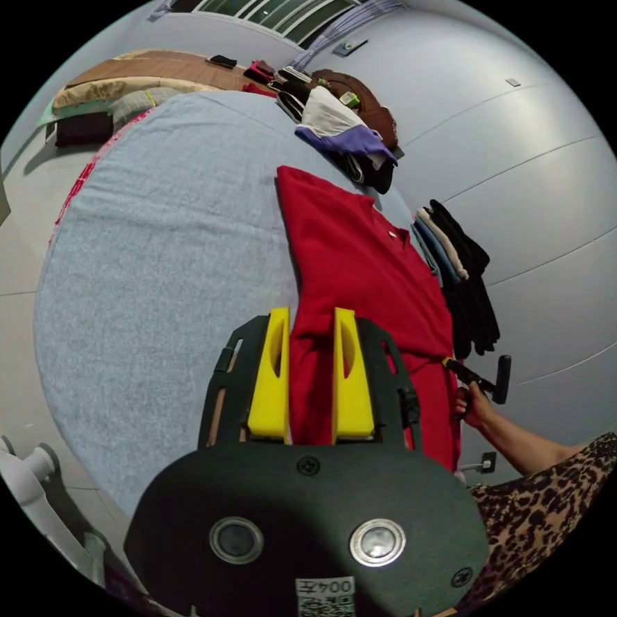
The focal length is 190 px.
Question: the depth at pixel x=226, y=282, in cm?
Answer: Approx. 16 cm.

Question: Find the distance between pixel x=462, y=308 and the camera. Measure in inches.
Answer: Approx. 26 in.

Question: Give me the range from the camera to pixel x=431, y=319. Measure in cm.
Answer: Approx. 42 cm.

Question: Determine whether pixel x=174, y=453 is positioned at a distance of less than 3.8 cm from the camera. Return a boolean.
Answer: False

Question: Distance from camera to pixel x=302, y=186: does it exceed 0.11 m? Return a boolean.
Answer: True

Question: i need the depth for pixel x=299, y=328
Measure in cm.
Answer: Approx. 19 cm.

